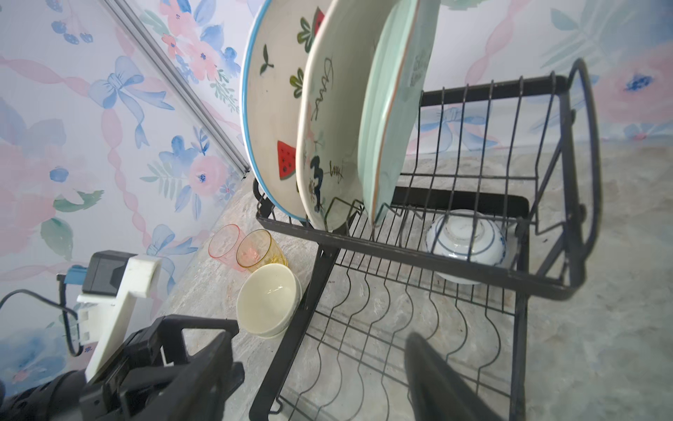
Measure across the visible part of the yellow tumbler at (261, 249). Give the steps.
True size ≈ 9.4 cm
Endpoints: (236, 253), (279, 247)
Size in the image = √((279 - 236)² + (253 - 247)²) = 43 px
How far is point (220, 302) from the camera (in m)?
0.547
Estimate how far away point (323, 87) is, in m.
0.160
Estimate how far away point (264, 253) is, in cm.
47.9
